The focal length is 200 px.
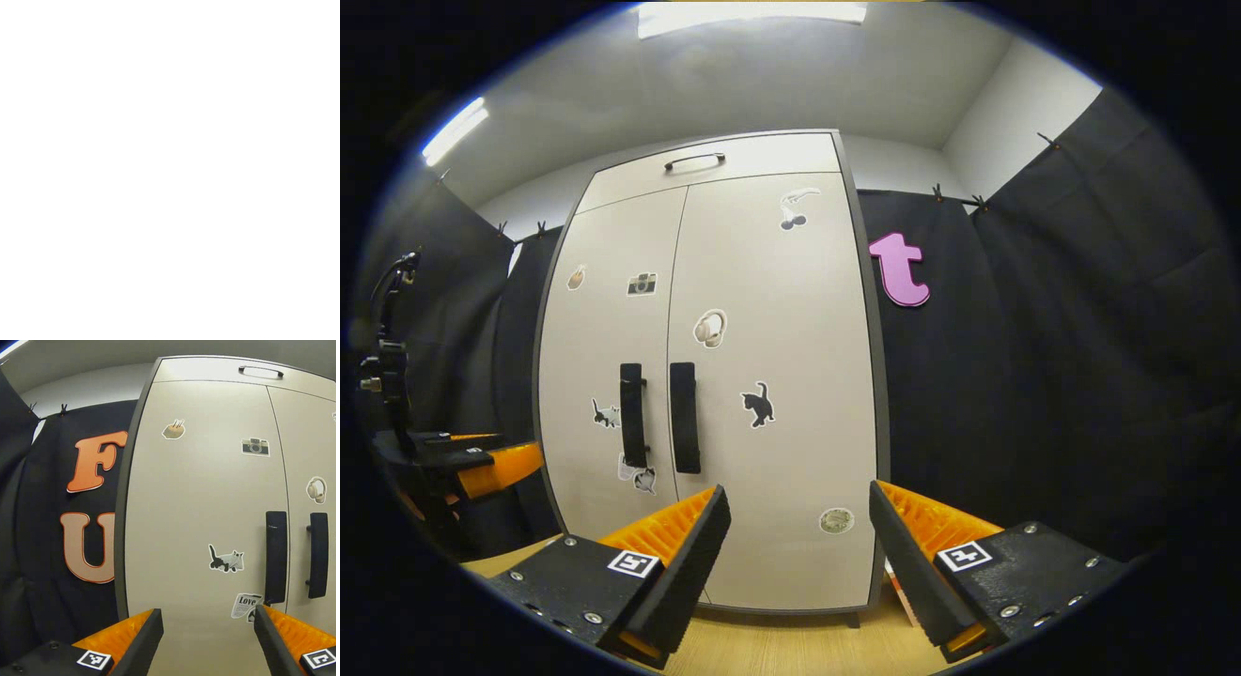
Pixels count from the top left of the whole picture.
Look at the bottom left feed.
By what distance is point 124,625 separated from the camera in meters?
0.111

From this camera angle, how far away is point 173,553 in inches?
11.38

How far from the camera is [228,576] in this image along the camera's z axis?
268 mm

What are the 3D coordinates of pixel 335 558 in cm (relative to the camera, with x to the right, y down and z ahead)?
(27.5, 9.4, 23.3)

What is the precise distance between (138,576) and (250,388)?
1.578ft

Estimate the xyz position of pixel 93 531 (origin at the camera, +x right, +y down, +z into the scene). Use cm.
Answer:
(-30.8, 10.4, 76.6)

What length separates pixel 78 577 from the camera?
0.762 metres

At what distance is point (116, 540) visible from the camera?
30.9cm

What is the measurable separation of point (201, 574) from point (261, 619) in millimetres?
168

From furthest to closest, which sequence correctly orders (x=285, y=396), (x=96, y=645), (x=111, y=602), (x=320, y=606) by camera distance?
1. (x=111, y=602)
2. (x=285, y=396)
3. (x=320, y=606)
4. (x=96, y=645)

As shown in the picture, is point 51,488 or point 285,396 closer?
point 285,396

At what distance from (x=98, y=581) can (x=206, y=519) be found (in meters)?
0.661

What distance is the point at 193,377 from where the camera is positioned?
1.232 ft

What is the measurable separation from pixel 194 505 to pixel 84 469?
697 millimetres

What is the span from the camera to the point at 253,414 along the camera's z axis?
0.320 meters

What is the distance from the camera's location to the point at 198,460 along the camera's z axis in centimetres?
31.4

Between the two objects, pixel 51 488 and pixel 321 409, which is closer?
pixel 321 409
